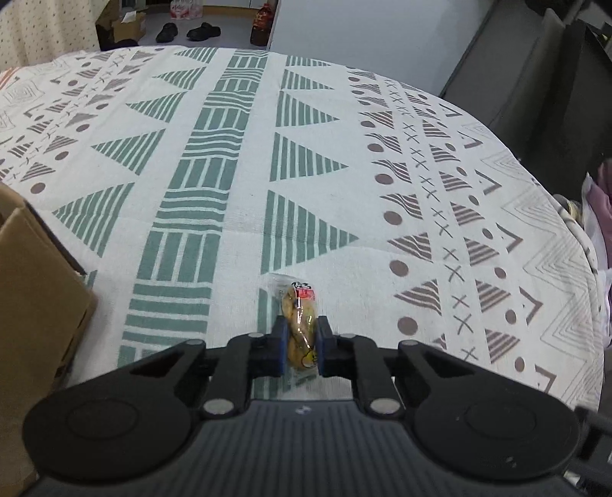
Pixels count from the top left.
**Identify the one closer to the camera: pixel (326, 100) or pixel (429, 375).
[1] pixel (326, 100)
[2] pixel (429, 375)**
2

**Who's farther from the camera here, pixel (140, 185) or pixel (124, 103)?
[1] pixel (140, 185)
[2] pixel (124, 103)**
2

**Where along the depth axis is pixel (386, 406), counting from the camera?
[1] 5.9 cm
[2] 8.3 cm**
1

